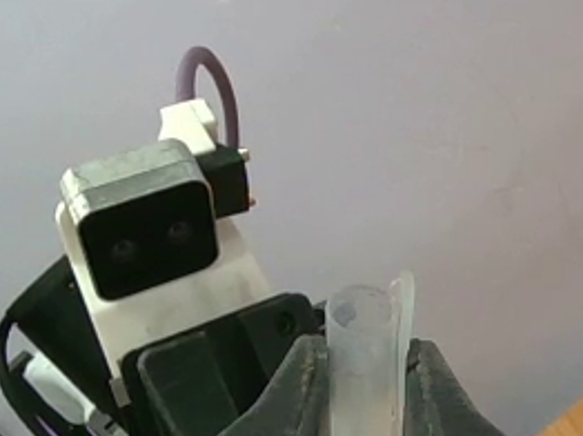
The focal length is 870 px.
**Quick one: depth of the spot at (486,176) (centimeters)? Roughly is fine.**
78 centimeters

**Which of the spot at (199,428) or the spot at (321,205) is the shorter distance from the camera?**
the spot at (199,428)

**Quick one: depth of the spot at (544,170) (centimeters)? Roughly is fine.**
78 centimeters

**Please tell me the depth of the spot at (370,119) as seen from the camera. (in centimeters) Roughly is fine.**
78 centimeters

**What depth does the camera see the spot at (486,408) at (centimeters)? Roughly is fine.**
82 centimeters

**What's the depth of the spot at (290,38) in this frame (centimeters)? Roughly is fine.**
76 centimeters

